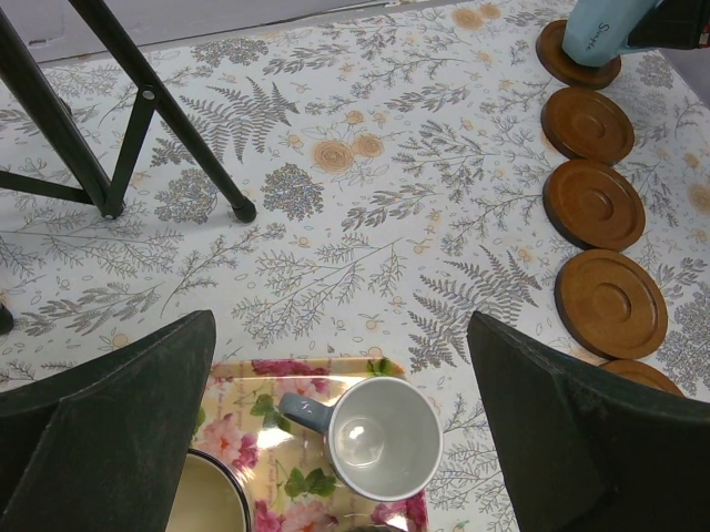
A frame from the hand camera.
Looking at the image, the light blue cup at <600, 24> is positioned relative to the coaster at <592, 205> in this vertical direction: up.
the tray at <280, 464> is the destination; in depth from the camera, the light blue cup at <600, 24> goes closer
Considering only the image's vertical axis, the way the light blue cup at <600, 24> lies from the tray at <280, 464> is up.
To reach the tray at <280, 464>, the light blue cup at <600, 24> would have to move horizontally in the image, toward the left.
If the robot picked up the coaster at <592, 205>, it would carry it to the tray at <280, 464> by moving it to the left in the frame.
